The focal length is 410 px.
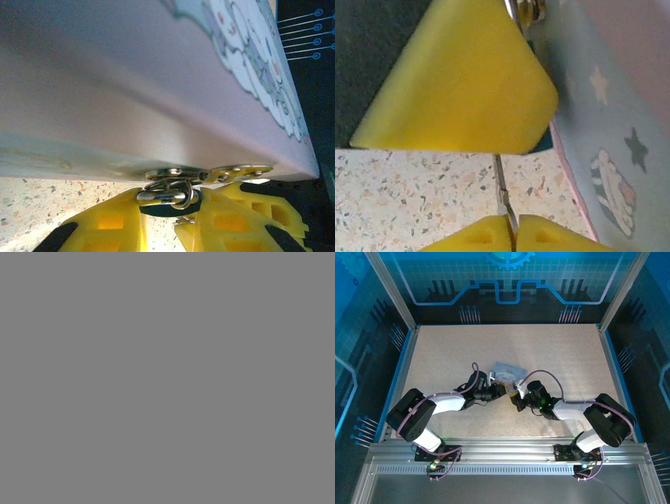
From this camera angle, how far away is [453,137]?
0.234ft

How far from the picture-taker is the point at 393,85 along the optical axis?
61 mm

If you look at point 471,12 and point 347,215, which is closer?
point 471,12

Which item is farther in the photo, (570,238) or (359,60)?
(570,238)

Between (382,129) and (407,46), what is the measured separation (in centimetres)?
1.3

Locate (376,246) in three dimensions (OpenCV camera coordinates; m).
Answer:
(-0.051, 0.048, 0.169)

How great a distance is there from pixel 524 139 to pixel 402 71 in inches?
1.26

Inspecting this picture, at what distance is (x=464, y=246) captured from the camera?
3.12 inches

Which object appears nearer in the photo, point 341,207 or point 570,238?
point 570,238

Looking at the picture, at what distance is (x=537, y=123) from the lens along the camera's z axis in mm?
84

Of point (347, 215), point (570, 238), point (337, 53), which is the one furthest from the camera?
point (347, 215)

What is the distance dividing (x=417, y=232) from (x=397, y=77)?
0.387 ft

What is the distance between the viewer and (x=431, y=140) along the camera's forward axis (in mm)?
68

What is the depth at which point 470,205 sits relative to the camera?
0.165 meters

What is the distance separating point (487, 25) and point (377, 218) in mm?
132

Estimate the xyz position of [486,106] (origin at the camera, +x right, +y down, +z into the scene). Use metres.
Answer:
(-0.003, -0.004, 0.073)

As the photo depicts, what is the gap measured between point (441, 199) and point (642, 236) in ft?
0.351

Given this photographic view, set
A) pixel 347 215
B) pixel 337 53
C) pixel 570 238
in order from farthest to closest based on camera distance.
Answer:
1. pixel 347 215
2. pixel 570 238
3. pixel 337 53

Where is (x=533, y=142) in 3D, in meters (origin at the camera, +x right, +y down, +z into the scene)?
(0.007, 0.003, 0.086)

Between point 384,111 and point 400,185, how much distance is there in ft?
0.398

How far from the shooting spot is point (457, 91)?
0.067 meters

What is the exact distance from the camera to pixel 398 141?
64mm

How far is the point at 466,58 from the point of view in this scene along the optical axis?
0.065 meters
